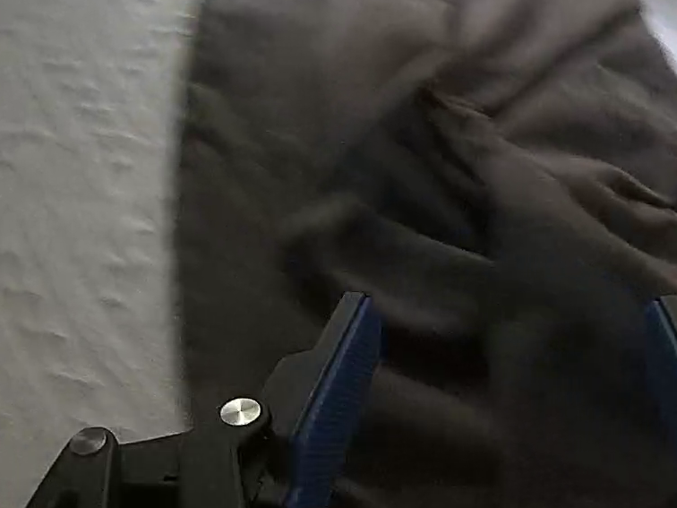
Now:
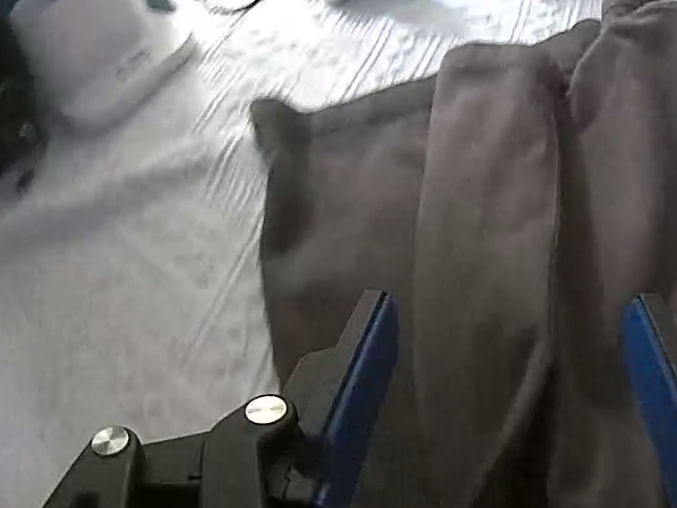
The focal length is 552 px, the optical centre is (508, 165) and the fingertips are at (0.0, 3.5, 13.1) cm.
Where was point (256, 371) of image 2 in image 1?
[171, 60]
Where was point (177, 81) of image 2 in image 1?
out of view
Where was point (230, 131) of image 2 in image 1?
out of view
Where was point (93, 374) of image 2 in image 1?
[29, 40]
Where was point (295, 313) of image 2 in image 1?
[218, 24]
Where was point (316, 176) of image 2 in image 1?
out of view
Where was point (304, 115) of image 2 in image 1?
out of view
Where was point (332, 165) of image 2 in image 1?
out of view
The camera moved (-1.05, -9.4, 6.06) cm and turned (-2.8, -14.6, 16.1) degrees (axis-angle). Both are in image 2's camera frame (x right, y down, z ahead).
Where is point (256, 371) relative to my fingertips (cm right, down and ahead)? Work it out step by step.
In image 1: (171, 60)
Lens distortion: too large to triangulate
Depth by eye: about 17.3 cm
Right of the camera: about -9.0 cm
Down from the camera: about 7.4 cm
Offset = (right, down, depth) - fingertips = (-9.0, 7.4, 17.3) - (0.0, 3.5, 13.1) = (-9.0, 3.9, 4.2) cm
Would the fingertips close on that exact spot? no
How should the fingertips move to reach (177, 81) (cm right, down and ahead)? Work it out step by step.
In image 1: out of view, so can't triangulate
Depth by eye: about 28.4 cm
Right of the camera: about -19.8 cm
Down from the camera: about -5.0 cm
Offset = (right, down, depth) - fingertips = (-19.8, -5.0, 28.4) - (0.0, 3.5, 13.1) = (-19.8, -8.5, 15.3) cm
Would the fingertips close on that exact spot? no
